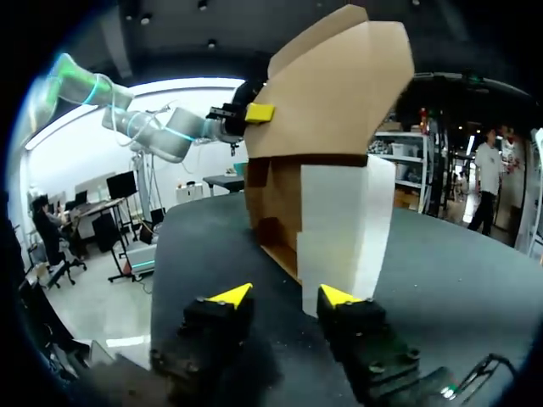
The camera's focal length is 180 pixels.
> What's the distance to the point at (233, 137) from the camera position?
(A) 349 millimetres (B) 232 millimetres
(A) 349 millimetres
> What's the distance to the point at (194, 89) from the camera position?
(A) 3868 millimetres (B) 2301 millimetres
(B) 2301 millimetres
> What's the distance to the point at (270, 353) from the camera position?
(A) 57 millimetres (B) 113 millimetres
(B) 113 millimetres
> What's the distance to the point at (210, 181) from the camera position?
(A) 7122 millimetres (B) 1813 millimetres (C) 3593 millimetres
(B) 1813 millimetres
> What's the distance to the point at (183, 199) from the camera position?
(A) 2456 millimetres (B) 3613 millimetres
(A) 2456 millimetres
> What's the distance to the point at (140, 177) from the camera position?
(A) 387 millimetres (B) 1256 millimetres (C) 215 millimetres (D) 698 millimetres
(B) 1256 millimetres
